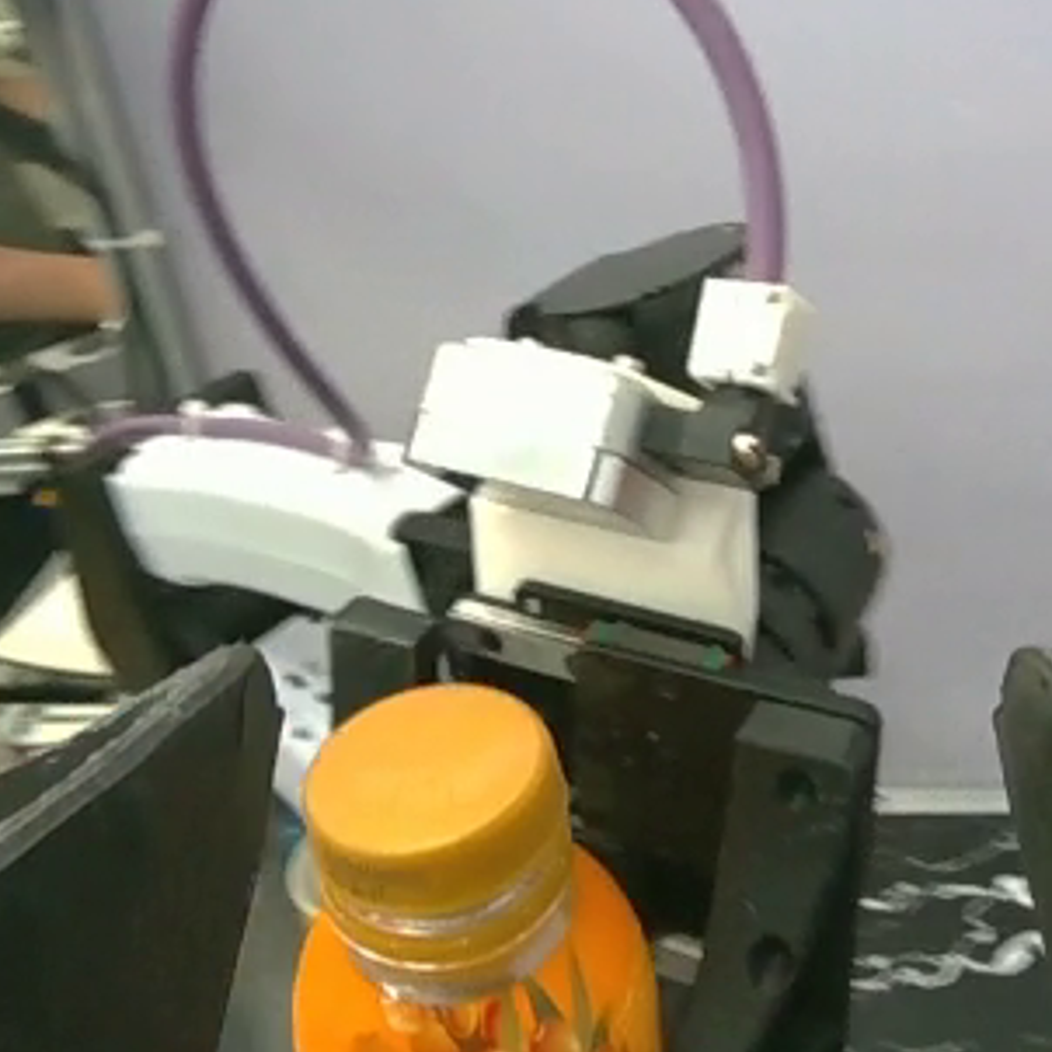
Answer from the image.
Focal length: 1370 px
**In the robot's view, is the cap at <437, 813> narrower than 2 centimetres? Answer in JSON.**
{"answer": false}

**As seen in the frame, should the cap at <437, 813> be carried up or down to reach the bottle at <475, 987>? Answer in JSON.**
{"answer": "down"}

